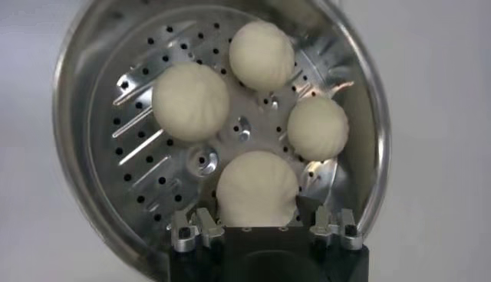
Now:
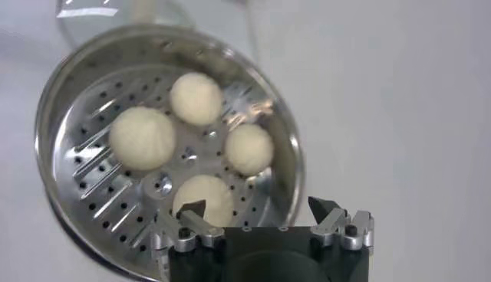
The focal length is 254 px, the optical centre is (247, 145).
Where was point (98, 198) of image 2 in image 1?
[134, 169]
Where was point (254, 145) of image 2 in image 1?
[323, 126]
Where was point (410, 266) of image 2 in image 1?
out of view
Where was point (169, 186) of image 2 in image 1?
[214, 165]
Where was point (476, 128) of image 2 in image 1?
out of view
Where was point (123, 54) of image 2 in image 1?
out of view
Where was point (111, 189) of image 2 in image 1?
[150, 159]
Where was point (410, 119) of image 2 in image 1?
out of view
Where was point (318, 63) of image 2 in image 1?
[427, 18]
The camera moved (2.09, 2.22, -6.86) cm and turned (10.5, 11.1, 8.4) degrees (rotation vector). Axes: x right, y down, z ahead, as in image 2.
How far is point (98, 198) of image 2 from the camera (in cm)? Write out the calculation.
In image 1: (134, 169)
Lens distortion: small
Corrected for the turn = (134, 169) rotated by (-10.5, -11.1, -8.4) degrees = (71, 246)
Disparity in y = 246 - 198 = 48 px
Pixels from centre = 246 - 145 = 101 px
Depth = (focal length * move down - pixels from centre * move ahead) / disparity = (254 * 2.22 - 101 * (-6.86)) / 48 = (563.88 - (-692.86)) / 48 = 1256.74 / 48 = 26.2 cm
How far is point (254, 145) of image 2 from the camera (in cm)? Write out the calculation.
In image 1: (323, 126)
Lens distortion: small
Corrected for the turn = (323, 126) rotated by (-10.5, -11.1, -8.4) degrees = (272, 166)
Disparity in y = 166 - 145 = 21 px
Pixels from centre = 166 - 145 = 21 px
Depth = (focal length * move down - pixels from centre * move ahead) / disparity = (254 * 2.22 - 21 * (-6.86)) / 21 = (563.88 - (-144.06)) / 21 = 707.94 / 21 = 33.7 cm
